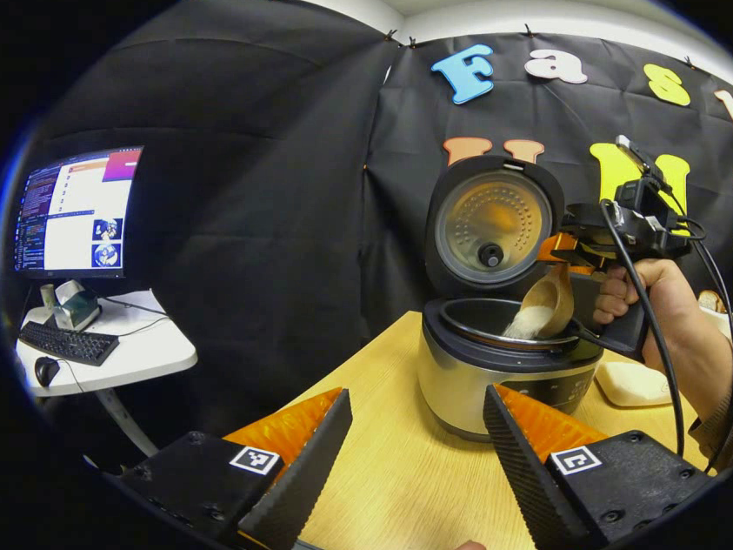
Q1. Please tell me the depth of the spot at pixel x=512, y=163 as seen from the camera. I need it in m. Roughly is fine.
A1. 0.29

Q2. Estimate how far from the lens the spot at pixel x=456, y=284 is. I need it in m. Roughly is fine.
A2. 0.38

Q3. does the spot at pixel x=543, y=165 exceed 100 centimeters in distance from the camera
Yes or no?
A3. No

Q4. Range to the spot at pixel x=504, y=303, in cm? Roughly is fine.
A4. 37

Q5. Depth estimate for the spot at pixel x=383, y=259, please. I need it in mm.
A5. 886

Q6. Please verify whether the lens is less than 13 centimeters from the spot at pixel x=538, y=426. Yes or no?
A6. Yes

